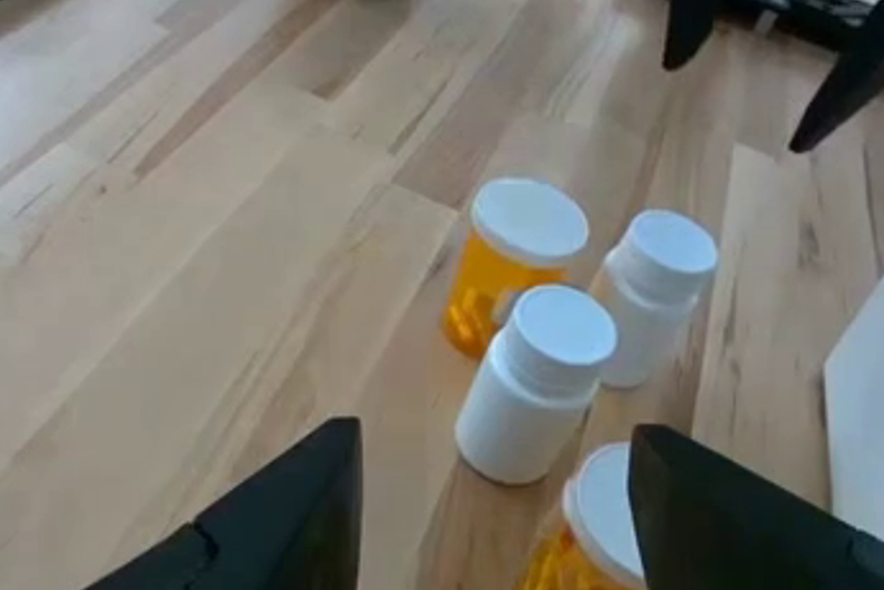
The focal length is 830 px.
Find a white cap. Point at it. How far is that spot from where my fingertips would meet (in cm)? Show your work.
Where the fingertips would meet: at (510, 468), depth ≈ 11.0 cm
White cap: at (532, 226), depth ≈ 31.4 cm
Ahead = object depth - fingertip depth = 31.4 - 11.0 = 20.4 cm
Right of the fingertips ≈ 2.8 cm
Down from the fingertips ≈ -5.6 cm
Total distance = √(ahead² + right² + down²) = √(20.4² + 2.8² + (-5.6)²) = 21.3 cm
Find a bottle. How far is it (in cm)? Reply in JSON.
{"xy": [532, 392], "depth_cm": 27.6}
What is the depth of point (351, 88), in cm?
46.6
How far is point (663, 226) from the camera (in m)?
0.326
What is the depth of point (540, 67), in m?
0.534
